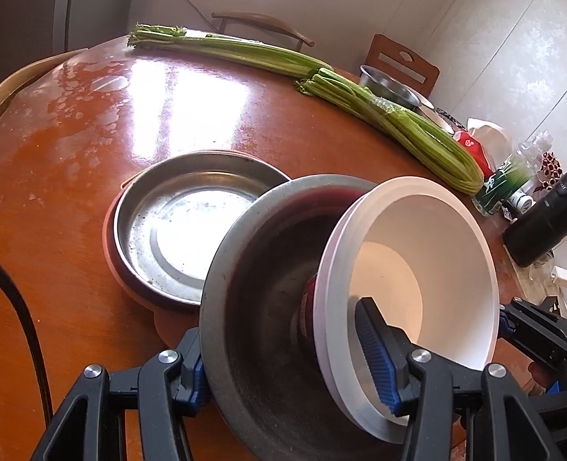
**By how much does the camera's distance to pixel (x=475, y=127) exceed its distance to pixel (x=149, y=248) (m)? Reply in plain English.**
Taking pixel (x=149, y=248) as the reference, pixel (x=475, y=127) is farther away by 0.284 meters.

**By how much does the camera's distance to pixel (x=496, y=155) exceed its distance to pixel (x=173, y=250) (m)? Reply in plain English.**
Taking pixel (x=173, y=250) as the reference, pixel (x=496, y=155) is farther away by 0.277 meters.

**By how much does the camera's distance to pixel (x=242, y=179) exceed its distance to pixel (x=223, y=390) (m)? Reply in plain English.**
Taking pixel (x=223, y=390) as the reference, pixel (x=242, y=179) is farther away by 0.151 meters.

**the depth at pixel (x=94, y=178) (m)? Reply in plain English.**
Pixel (x=94, y=178) sits 0.202 meters from the camera.

**I'm wondering how far pixel (x=94, y=178) is from pixel (x=496, y=155). In m, please. Reply in plain English.**
A straight line from pixel (x=496, y=155) to pixel (x=94, y=178) would be 0.707 meters long.

